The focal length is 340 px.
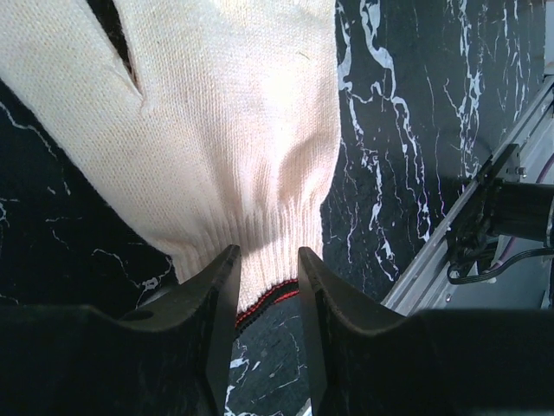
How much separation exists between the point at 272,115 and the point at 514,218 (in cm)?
34.3

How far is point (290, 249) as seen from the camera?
0.534 feet

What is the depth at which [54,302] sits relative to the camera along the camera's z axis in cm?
12.1

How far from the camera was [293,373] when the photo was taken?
217mm

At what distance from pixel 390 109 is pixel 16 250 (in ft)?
0.764

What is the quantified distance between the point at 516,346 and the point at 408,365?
11mm

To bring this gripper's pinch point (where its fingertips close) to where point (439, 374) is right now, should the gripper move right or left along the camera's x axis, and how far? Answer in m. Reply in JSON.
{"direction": "right", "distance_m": 0.017}

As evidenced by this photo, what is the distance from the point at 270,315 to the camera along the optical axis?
0.195 m

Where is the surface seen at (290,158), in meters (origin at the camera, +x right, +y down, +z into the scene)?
(0.009, -0.024, 0.155)

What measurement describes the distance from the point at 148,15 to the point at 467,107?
32.0 centimetres

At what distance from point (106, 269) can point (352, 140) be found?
16.2 centimetres

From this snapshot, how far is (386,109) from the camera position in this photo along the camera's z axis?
0.239 m

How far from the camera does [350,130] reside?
0.707ft

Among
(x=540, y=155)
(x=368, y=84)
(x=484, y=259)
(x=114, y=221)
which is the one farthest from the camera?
(x=540, y=155)

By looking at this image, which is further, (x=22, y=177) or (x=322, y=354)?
(x=22, y=177)

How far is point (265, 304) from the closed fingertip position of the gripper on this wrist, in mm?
32

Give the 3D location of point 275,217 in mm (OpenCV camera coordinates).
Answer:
(2, 3, 153)

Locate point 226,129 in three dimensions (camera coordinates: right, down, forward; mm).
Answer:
(-17, -32, 134)

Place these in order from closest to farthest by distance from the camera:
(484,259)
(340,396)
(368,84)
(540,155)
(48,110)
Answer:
(340,396)
(48,110)
(368,84)
(484,259)
(540,155)

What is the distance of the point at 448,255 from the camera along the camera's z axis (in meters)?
0.357

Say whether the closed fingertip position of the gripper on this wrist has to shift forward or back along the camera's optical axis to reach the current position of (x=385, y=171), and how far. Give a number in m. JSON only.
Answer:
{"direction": "forward", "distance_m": 0.101}

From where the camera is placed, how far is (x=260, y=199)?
0.147 m

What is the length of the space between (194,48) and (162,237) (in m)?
0.072

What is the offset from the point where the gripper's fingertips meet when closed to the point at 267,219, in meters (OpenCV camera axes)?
(-0.001, -0.015, 0.002)

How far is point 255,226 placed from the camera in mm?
149

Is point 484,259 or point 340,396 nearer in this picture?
point 340,396

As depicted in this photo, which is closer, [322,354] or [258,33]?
[322,354]
